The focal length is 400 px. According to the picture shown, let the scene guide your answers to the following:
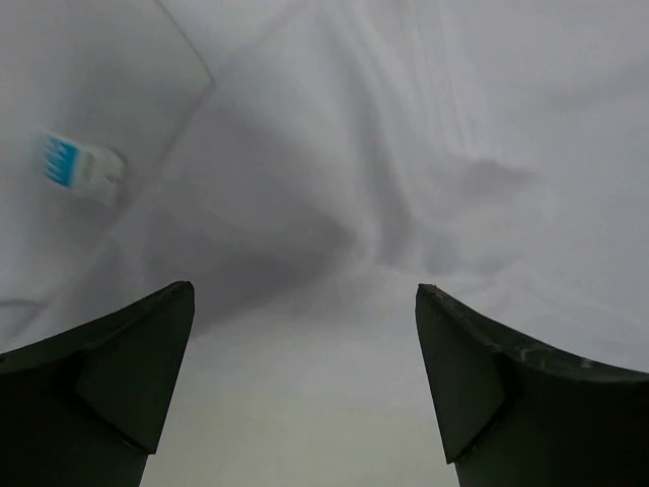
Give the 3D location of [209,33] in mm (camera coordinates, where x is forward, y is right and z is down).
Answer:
(148, -40, -80)

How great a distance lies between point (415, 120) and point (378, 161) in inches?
0.97

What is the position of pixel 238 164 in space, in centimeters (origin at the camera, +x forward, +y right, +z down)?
(17.3, -3.4, -3.6)

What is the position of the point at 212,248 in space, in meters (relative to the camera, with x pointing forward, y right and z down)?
(0.188, -0.049, 0.000)

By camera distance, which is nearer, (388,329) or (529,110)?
(529,110)

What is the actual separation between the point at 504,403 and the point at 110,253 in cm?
16.7

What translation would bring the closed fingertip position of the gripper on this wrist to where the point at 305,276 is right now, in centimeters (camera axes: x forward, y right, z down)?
(5.7, 0.0, -0.2)

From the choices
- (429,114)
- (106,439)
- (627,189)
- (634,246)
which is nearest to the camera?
(106,439)

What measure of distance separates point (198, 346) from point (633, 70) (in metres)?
0.26

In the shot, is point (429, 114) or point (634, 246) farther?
point (634, 246)

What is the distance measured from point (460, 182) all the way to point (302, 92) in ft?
0.30

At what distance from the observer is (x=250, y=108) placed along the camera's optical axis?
0.16 meters

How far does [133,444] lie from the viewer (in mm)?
103

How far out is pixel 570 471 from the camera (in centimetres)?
6.2

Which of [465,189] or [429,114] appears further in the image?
[465,189]

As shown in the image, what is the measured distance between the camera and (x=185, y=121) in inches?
6.30

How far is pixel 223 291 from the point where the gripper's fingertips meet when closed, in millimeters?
66

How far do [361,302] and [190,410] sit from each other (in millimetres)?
118

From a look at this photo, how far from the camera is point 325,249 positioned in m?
0.20

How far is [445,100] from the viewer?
18.0 centimetres

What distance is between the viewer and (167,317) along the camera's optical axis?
12.6 cm

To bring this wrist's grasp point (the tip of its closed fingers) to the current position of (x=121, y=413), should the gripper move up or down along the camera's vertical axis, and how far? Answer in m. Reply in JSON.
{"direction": "down", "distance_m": 0.024}

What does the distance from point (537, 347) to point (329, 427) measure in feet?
0.68

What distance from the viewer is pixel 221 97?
0.16 m

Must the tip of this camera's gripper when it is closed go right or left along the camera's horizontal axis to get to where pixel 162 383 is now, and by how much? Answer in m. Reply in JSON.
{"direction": "left", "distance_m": 0.042}

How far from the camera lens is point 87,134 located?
0.506ft

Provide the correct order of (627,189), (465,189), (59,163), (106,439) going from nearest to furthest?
(106,439) < (59,163) < (465,189) < (627,189)
